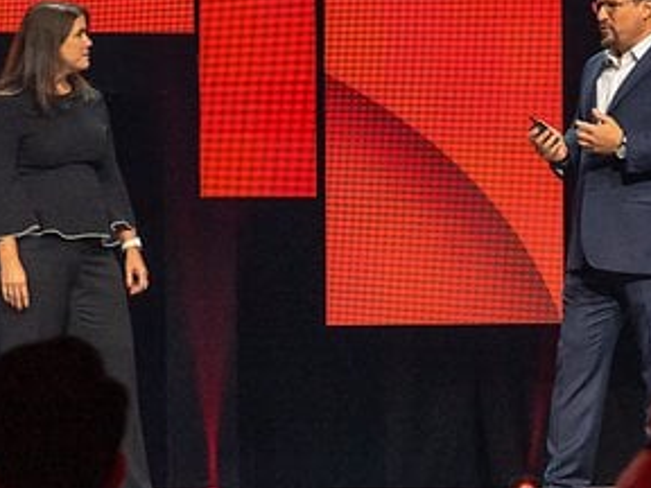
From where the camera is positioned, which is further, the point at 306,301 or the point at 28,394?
the point at 306,301

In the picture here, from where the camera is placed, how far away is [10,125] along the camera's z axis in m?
12.1

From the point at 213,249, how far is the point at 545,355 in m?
1.16

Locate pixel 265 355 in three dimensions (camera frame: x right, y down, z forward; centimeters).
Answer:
(-19, 36, 1429)

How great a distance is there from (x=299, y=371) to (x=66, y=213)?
2236 mm

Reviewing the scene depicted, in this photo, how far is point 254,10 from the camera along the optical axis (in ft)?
46.2

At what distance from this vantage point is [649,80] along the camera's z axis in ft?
40.5

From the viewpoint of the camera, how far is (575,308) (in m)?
12.5

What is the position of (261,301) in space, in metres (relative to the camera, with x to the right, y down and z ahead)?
(-0.21, 0.19, 14.29)

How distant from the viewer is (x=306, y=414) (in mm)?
14362

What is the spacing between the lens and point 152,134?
14299mm

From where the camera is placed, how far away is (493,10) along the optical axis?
46.1 ft

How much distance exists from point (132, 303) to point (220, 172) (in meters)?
0.84

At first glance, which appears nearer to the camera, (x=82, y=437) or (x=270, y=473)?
(x=82, y=437)

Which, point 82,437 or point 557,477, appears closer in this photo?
point 82,437

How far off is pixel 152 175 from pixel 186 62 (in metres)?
0.38

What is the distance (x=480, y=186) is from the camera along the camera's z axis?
46.3 ft

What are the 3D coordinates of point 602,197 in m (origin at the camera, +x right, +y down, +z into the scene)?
(0.78, -0.13, 12.39)

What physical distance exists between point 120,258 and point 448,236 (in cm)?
124

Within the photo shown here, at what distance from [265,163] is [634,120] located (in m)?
1.86

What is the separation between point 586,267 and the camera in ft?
41.0
